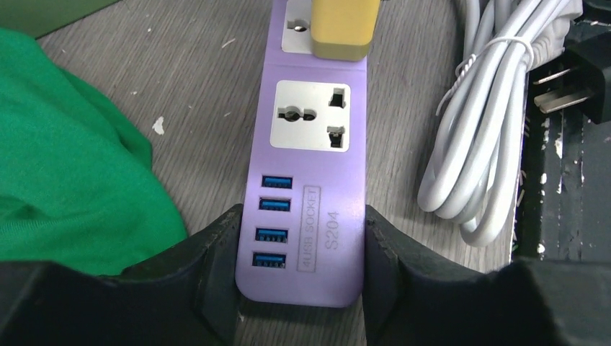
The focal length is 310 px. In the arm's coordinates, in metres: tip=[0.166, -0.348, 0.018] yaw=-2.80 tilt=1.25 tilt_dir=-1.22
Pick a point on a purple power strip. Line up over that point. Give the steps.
Purple power strip: pixel (302, 236)
Where the gripper would land: (300, 212)
Error right in the picture ≈ 0.003 m
Error up in the picture ≈ -0.017 m
Picture right, in the arm's axes = (cos(yaw), sin(yaw)) = (cos(-2.80), sin(-2.80)) = (-0.942, -0.335)
Picture up, in the arm's axes = (-sin(yaw), cos(yaw)) = (0.335, -0.942)
Move = error right × picture right + error up × picture up = 0.003 × (-0.942, -0.335) + (-0.017) × (0.335, -0.942) = (-0.009, 0.015) m
Goal = tip + move = (0.166, -0.348) + (-0.009, 0.015) = (0.157, -0.333) m
Length of the move = √((-0.009)² + 0.015²) = 0.017 m
Lined up already (within 0.02 m)? 0.017 < 0.02, so yes
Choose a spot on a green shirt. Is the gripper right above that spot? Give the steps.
Green shirt: pixel (90, 216)
Where the gripper would land: (300, 212)
Error right in the picture ≈ -0.083 m
Error up in the picture ≈ -0.009 m
Picture right, in the arm's axes = (cos(yaw), sin(yaw)) = (cos(-2.80), sin(-2.80)) = (-0.942, -0.335)
Picture up, in the arm's axes = (-sin(yaw), cos(yaw)) = (0.335, -0.942)
Move = error right × picture right + error up × picture up = -0.083 × (-0.942, -0.335) + (-0.009) × (0.335, -0.942) = (0.075, 0.036) m
Goal = tip + move = (0.166, -0.348) + (0.075, 0.036) = (0.241, -0.312) m
Length of the move = √(0.075² + 0.036²) = 0.083 m
Lined up (within 0.02 m)? 0.083 ≥ 0.02, so no
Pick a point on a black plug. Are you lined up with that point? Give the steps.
Black plug: pixel (584, 93)
Where the gripper would land: (300, 212)
Error right in the picture ≈ 0.139 m
Error up in the picture ≈ 0.054 m
Picture right, in the arm's axes = (cos(yaw), sin(yaw)) = (cos(-2.80), sin(-2.80)) = (-0.942, -0.335)
Picture up, in the arm's axes = (-sin(yaw), cos(yaw)) = (0.335, -0.942)
Move = error right × picture right + error up × picture up = 0.139 × (-0.942, -0.335) + 0.054 × (0.335, -0.942) = (-0.113, -0.097) m
Goal = tip + move = (0.166, -0.348) + (-0.113, -0.097) = (0.053, -0.445) m
Length of the move = √((-0.113)² + (-0.097)²) = 0.149 m
Lined up (within 0.02 m)? 0.149 ≥ 0.02, so no
